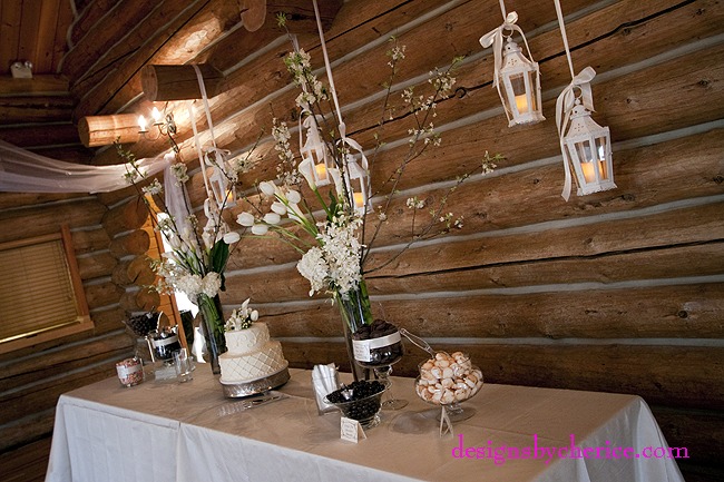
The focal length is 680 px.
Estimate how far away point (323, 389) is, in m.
2.758
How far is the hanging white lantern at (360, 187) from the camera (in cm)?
336.1
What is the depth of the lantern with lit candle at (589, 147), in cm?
255.9
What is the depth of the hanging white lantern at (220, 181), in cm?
448.4
